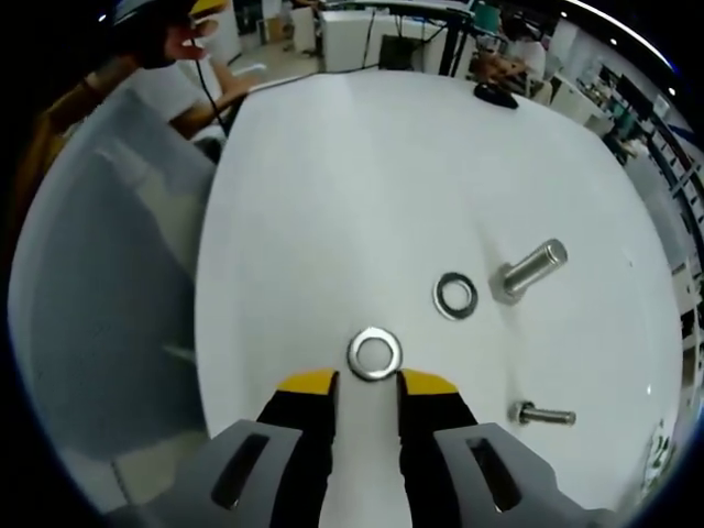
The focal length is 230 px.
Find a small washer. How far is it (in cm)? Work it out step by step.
Location: (370, 332)
Endpoints: (351, 370), (396, 340)
Size in the image = sqrt((396 - 351)^2 + (370 - 340)^2) = 54 px
True size: about 3.4 cm
Depth = focal length * true size / size in the image = 230 * 3.4 / 54 = 14.5 cm
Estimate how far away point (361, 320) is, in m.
0.150
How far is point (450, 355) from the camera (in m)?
0.142
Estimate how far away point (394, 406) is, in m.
0.128
